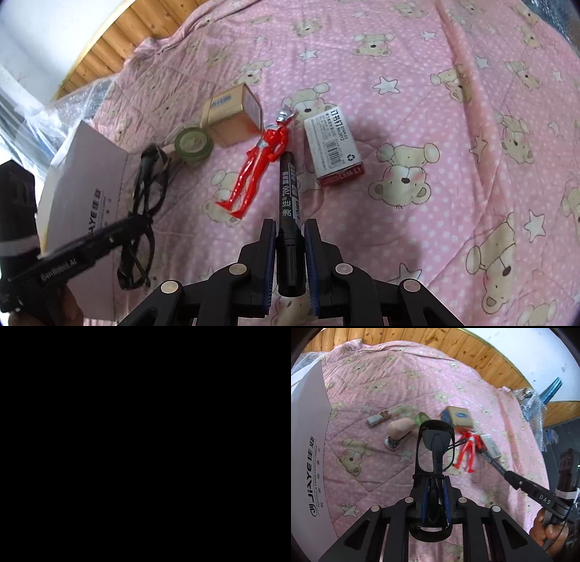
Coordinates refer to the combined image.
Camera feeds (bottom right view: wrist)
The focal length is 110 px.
[request] Calculate the distance from the pink stapler @ column 397, row 434 to the pink bear-print quilt @ column 392, row 382. Report lengths in metres.
[reply] 0.191 meters
[request] Which is the closer of the two, the spot at column 386, row 435 or the pink bear-print quilt @ column 392, row 382?
[reply] the spot at column 386, row 435
[request] depth of the pink stapler @ column 397, row 434
Report lengths in metres.
[reply] 0.149 meters
[request] Please identify which of the spot at column 430, row 484 and the green tape roll @ column 420, row 418 is nearest the camera.
[reply] the spot at column 430, row 484
